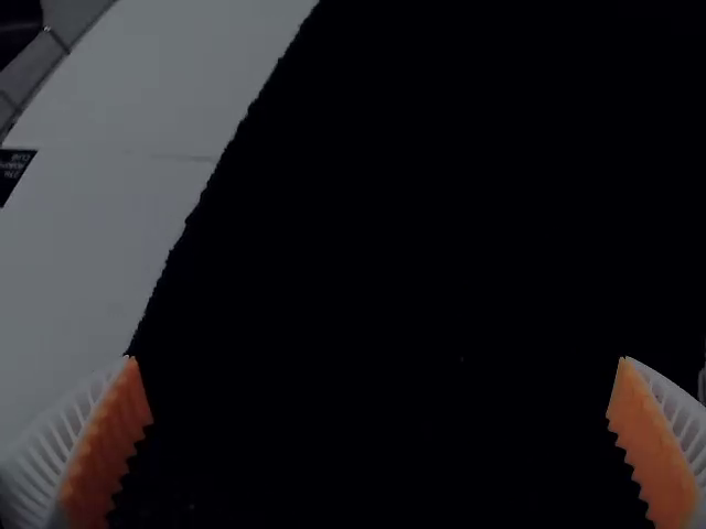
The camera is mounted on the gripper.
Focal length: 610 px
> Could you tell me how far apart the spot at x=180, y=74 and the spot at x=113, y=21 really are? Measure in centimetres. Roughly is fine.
14 centimetres
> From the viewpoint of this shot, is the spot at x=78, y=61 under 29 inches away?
yes
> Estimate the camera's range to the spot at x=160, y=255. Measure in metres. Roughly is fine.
0.27 metres
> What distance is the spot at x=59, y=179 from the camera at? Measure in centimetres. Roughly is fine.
31 centimetres
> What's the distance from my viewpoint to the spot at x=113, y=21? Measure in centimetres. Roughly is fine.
42 centimetres
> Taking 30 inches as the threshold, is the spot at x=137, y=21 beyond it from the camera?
no
